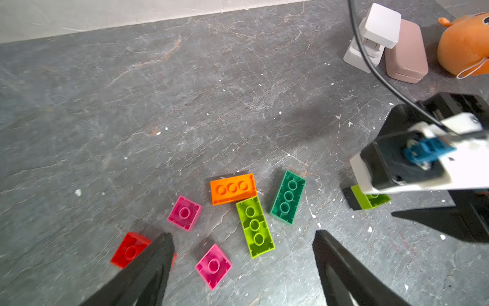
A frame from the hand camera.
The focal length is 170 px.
### In image coordinates, is the long lime brick located at (260, 243) located right or left of the pink square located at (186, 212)?
right

### Horizontally, does moving the gripper right lead away from the orange brick located at (236, 188)?
yes

### Is 40 millimetres forward too far, in the sense that the gripper's fingertips would go past the long lime brick located at (260, 243)?
no

### If the gripper moves 50 millimetres forward, will its fingertips undershoot the pink square?
yes

### Up or down in the image: which way must the orange brick located at (236, 188) move to reach the long lime brick located at (260, 243)?
down

